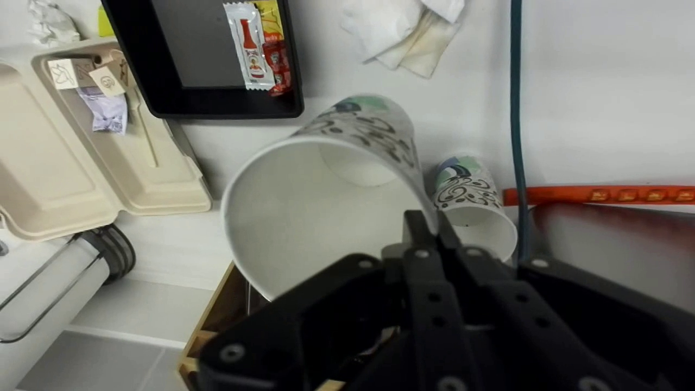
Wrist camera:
> how far the spot at pixel (62, 32) from the printed paper cup at pixel (331, 196)
Answer in inches. Answer None if you can't see it.
15.4
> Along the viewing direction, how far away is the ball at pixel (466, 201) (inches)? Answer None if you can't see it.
None
> Work out how far the spot at pixel (115, 58) is from the camera's viewpoint. Answer in inches.
17.4
> Which object lies further away from the lens, the spot at pixel (478, 133) or the spot at pixel (595, 358)?
spot at pixel (478, 133)
